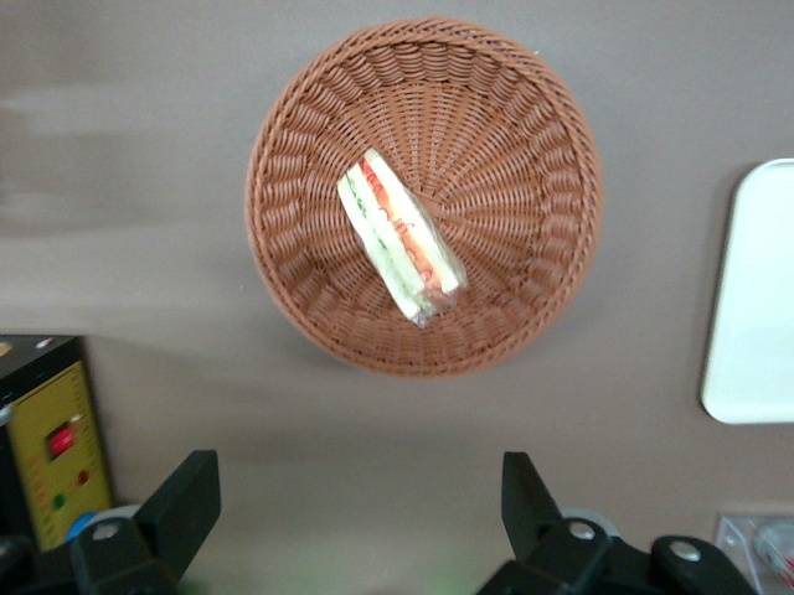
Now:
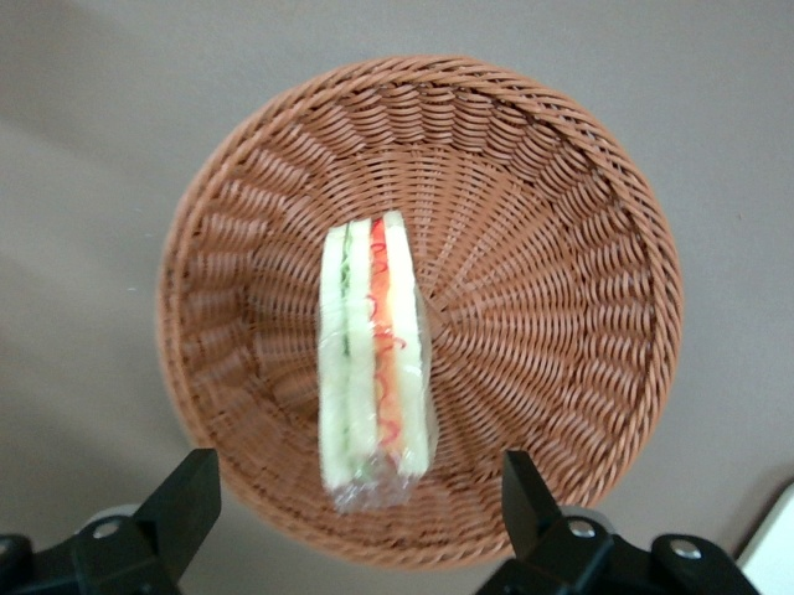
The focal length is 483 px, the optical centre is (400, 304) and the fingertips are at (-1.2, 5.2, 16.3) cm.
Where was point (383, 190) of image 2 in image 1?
[356, 139]
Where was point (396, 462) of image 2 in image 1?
[440, 287]
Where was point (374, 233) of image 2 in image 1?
[364, 170]
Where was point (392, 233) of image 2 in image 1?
[375, 164]
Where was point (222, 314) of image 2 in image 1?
[303, 270]
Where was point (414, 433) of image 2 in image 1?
[441, 267]
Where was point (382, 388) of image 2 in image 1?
[412, 254]
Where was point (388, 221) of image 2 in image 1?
[369, 157]
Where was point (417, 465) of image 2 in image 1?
[452, 283]
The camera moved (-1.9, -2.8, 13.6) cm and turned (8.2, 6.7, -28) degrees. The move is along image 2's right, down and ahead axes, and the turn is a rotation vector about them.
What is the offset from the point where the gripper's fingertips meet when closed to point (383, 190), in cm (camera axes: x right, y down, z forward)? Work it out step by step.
Match in image 1: (356, 139)
Lens distortion: small, but the shift is too small to rely on once the turn is undone
Depth by eye ≈ 29.7 cm
Right of the camera = (x − centre x) × depth ÷ focal length = (383 − 400) × 29.7 ÷ 483 = -1.0 cm
Down from the camera = (y − centre y) × depth ÷ focal length = (190 − 304) × 29.7 ÷ 483 = -7.0 cm
Offset = (right, down, depth) − fingertips = (-1.0, -7.0, 29.7) − (-1.2, 5.2, 16.3) = (0.2, -12.2, 13.4) cm
Would the fingertips close on that exact spot? no
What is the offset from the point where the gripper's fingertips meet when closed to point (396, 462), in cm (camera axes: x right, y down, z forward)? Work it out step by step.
Match in image 1: (440, 287)
Lens distortion: small
With the camera's turn undone = (440, 287) rotated by (-8.2, -6.7, 28) degrees = (372, 361)
Shift in y = 361 − 462 = -101 px
Pixels from centre = 361 − 304 = 57 px
Depth = (focal length × move down − pixels from centre × move ahead) ÷ shift = (483 × (-2.8) − 57 × 13.6) ÷ (-101) = (-1352.4 − 775.2) ÷ (-101) = -2127.6 ÷ (-101) = 21.1 cm
Right of the camera = (x − centre x) × depth ÷ focal length = (396 − 400) × 21.1 ÷ 483 = -0.2 cm
Down from the camera = (y − centre y) × depth ÷ focal length = (462 − 304) × 21.1 ÷ 483 = 6.9 cm
Offset = (right, down, depth) − fingertips = (-0.2, 6.9, 21.1) − (-1.2, 5.2, 16.3) = (1.0, 1.7, 4.8) cm
Would the fingertips close on that exact spot? no
